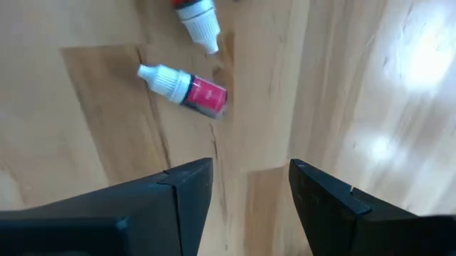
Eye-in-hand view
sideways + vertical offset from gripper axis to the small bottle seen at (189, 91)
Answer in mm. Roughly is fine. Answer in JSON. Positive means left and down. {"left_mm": 34, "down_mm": -31}
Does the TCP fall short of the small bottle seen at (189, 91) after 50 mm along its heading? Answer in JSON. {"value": false}
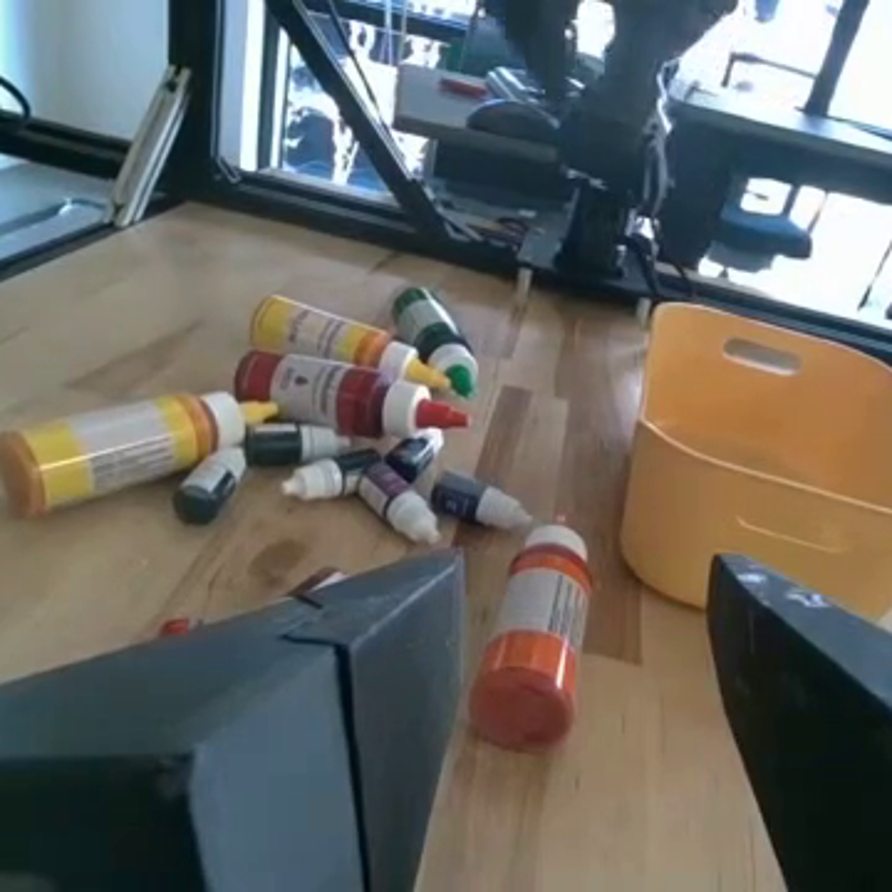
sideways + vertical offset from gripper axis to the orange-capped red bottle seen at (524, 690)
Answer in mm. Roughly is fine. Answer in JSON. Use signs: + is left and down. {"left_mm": 9, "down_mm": 107}
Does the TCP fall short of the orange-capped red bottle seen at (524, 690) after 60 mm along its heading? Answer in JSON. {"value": true}
